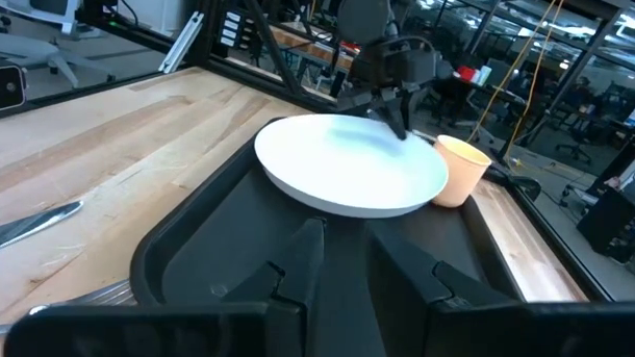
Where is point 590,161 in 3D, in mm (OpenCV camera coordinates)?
(2844, -173, 3465)

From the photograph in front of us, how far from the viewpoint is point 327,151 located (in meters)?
0.499

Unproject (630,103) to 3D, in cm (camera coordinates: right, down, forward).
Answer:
(301.0, -72.0, 320.9)

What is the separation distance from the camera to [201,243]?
0.295m

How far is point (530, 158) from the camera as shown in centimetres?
351.7

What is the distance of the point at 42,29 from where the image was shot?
2.369m

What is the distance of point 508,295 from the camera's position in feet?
1.136

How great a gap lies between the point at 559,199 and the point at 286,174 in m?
3.948

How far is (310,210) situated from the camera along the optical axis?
0.391m

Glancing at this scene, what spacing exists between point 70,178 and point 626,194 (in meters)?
3.769

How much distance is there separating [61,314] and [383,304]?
0.226 feet

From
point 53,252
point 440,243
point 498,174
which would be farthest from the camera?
point 498,174

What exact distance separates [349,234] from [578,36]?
11.691 feet

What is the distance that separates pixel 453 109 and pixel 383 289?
11.618 ft

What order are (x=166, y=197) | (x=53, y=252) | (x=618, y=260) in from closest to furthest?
1. (x=53, y=252)
2. (x=166, y=197)
3. (x=618, y=260)

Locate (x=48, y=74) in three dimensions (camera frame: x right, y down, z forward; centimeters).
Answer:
(-160.5, -62.1, 201.4)

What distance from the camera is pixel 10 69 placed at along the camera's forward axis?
1.130 ft

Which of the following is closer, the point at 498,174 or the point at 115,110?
the point at 115,110

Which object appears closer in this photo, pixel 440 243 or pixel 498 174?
pixel 440 243

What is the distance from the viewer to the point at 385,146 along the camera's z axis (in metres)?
0.522

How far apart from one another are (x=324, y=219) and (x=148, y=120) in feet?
0.893

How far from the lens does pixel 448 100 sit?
328.7cm

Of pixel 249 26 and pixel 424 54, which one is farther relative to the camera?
pixel 249 26
